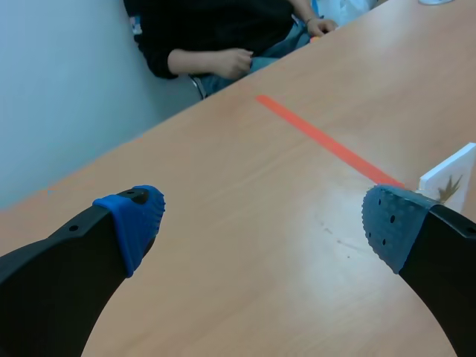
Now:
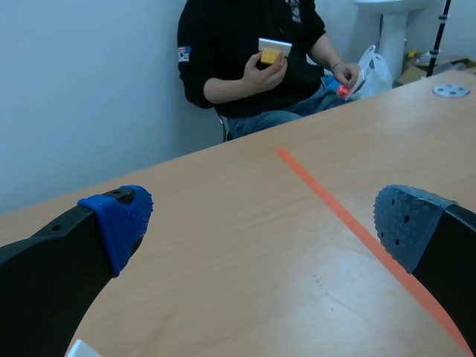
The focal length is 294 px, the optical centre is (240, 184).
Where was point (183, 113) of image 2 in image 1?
[151, 81]
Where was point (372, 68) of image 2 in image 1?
[346, 1]
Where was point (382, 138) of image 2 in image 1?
[370, 63]
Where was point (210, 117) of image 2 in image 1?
[181, 81]
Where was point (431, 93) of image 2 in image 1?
[415, 4]
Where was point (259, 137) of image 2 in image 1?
[236, 88]
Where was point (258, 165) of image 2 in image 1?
[240, 117]
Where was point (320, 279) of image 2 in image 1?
[328, 225]
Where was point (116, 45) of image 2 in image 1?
[57, 14]
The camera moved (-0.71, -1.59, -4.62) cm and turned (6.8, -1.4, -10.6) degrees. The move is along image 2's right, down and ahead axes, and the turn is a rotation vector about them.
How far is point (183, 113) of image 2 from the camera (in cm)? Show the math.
Same point in image 1: (151, 81)
Lens distortion: small
With the camera's turn undone = (151, 81) rotated by (-6.8, 1.4, 10.6) degrees = (178, 106)
Parallax in y = 106 - 113 = -7 px, too small to triangulate
Estimated depth: about 107.8 cm
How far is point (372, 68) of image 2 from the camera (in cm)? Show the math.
Same point in image 1: (346, 1)
Lens distortion: small
With the camera's turn undone = (346, 1) rotated by (-6.8, 1.4, 10.6) degrees = (375, 66)
Parallax in x = 375 - 372 = 3 px, too small to triangulate
Estimated depth: about 185.4 cm
